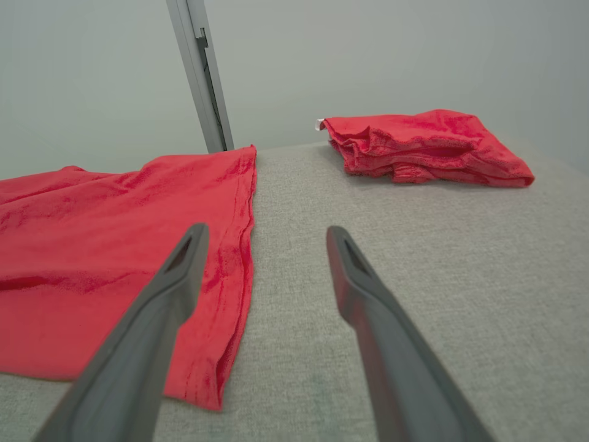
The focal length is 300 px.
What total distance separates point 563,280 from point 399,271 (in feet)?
0.317

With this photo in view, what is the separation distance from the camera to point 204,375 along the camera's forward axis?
13.9cm

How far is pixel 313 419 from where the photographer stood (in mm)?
138

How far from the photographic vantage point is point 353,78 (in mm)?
608

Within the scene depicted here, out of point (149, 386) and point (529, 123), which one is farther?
point (529, 123)

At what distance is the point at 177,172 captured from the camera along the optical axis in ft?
1.021

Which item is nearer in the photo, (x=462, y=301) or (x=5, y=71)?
(x=462, y=301)

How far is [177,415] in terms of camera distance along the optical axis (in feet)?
0.459

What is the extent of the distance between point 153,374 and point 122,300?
156 mm

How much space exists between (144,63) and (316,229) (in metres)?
0.547

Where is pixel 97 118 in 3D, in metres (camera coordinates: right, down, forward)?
(-0.430, -0.224, 0.607)

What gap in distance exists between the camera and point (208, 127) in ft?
2.129

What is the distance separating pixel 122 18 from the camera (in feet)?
1.667

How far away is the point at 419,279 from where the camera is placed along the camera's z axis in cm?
19.6

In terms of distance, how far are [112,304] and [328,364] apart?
14.3 cm

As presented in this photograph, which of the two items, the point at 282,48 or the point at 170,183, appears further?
the point at 282,48

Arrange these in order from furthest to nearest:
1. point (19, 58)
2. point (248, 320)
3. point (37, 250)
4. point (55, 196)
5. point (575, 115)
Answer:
point (575, 115)
point (19, 58)
point (55, 196)
point (37, 250)
point (248, 320)

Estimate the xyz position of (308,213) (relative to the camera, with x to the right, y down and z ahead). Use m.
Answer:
(0.012, -0.007, 0.258)

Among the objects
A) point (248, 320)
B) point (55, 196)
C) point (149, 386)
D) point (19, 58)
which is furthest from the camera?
point (19, 58)

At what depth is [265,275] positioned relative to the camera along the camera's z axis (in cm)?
20.5

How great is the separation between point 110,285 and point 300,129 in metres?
0.544

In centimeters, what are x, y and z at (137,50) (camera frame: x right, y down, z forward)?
(-30.4, -33.0, 54.3)

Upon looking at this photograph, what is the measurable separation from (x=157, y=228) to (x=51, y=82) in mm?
566
